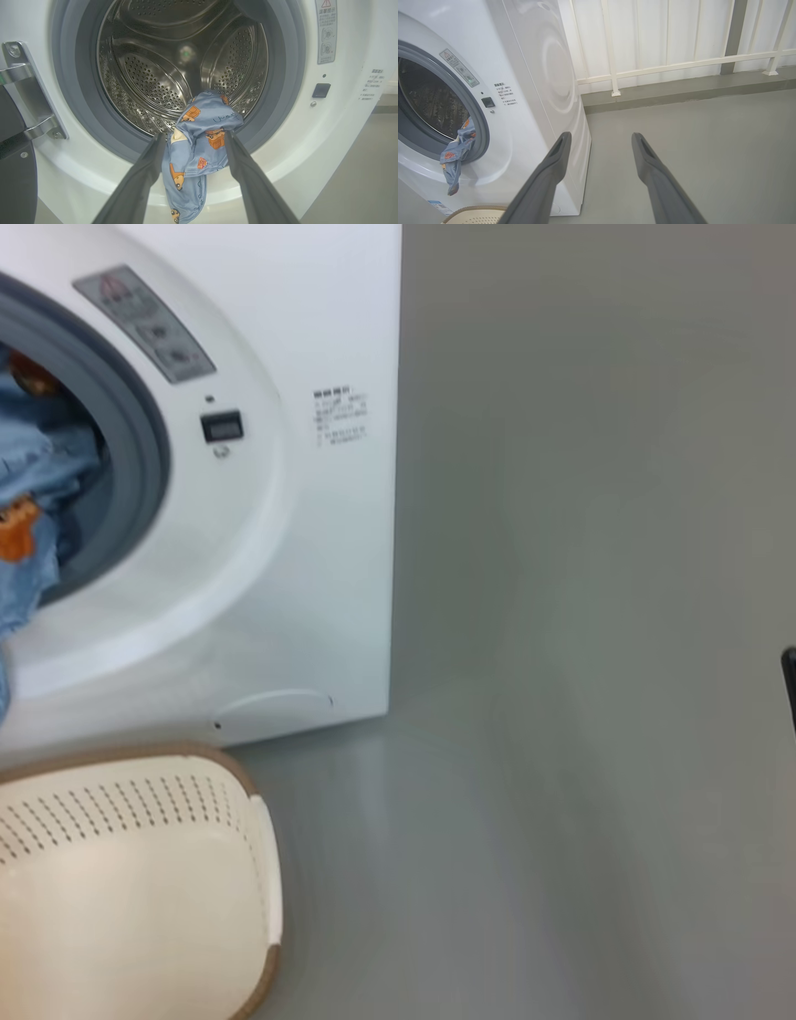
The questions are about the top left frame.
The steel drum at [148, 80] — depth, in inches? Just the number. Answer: 21.8
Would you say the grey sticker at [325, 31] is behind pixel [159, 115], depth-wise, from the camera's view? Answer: no
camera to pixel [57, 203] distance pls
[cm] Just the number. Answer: 30.2
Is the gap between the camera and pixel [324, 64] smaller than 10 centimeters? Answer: no
